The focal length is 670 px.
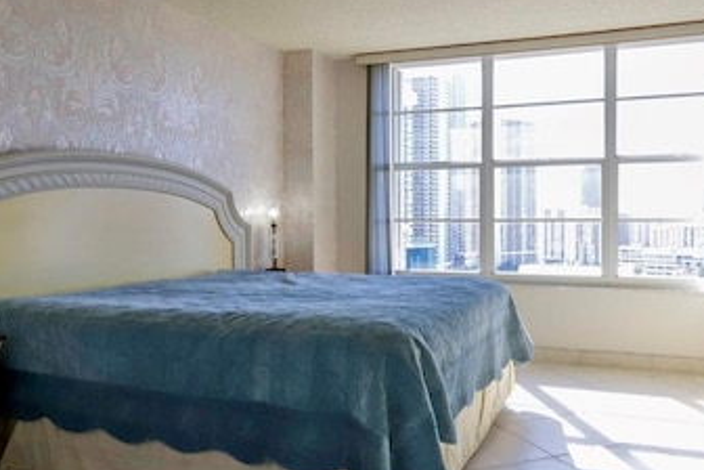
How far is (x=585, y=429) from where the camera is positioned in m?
3.27

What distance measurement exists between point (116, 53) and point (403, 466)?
299 centimetres

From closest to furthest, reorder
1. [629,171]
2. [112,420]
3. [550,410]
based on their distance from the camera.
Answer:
1. [112,420]
2. [550,410]
3. [629,171]

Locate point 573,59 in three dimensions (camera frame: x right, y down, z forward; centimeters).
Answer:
(171, -133, 527)

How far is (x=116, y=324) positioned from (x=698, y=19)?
4.19 m

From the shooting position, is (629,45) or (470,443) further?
(629,45)

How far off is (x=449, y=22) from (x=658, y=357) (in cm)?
278

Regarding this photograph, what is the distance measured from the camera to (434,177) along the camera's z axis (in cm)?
568

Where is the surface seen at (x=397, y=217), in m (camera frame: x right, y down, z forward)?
(0.39, -0.13, 5.76)

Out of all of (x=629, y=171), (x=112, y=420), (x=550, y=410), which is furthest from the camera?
(x=629, y=171)

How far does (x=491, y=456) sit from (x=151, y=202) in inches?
94.9

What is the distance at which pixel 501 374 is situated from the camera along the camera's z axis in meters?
3.37

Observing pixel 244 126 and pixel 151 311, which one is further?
pixel 244 126

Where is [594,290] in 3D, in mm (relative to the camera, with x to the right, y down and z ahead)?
(1835, 424, 4960)

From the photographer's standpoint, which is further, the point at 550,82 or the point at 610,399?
the point at 550,82

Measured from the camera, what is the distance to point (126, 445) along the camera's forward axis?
2412 millimetres

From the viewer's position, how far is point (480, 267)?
5.44m

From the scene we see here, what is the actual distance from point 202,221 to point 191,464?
2337 mm

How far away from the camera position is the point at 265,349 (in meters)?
2.20

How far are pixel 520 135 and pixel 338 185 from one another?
1565mm

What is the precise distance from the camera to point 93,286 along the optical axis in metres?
3.60

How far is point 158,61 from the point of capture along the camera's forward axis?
14.1 ft

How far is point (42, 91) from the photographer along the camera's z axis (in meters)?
3.51
